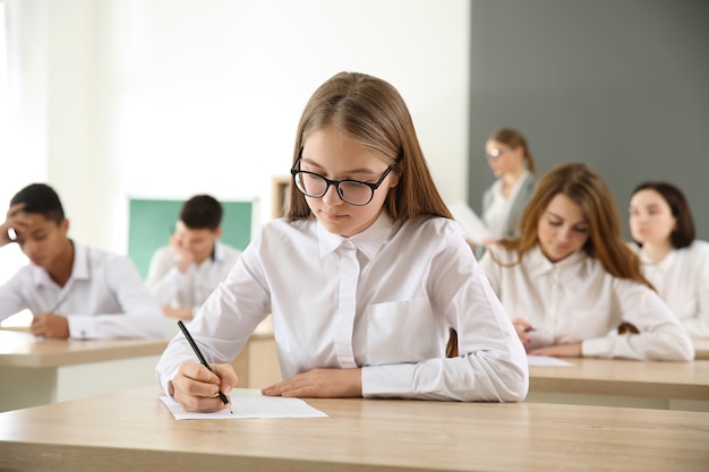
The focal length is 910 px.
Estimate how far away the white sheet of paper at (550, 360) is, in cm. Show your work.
Endpoints: (527, 361), (574, 364)
True size ≈ 13.6 cm
Size in the image = sqrt((574 - 527)^2 + (364 - 361)^2) = 47 px
Depth = focal length * true size / size in the image = 910 * 13.6 / 47 = 263.3 cm
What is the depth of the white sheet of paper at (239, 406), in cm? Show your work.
Endpoints: (160, 396), (327, 415)
True size ≈ 27.8 cm
Size in the image = sqrt((327 - 160)^2 + (415 - 396)^2) = 168 px
Depth = focal length * true size / size in the image = 910 * 27.8 / 168 = 150.6 cm
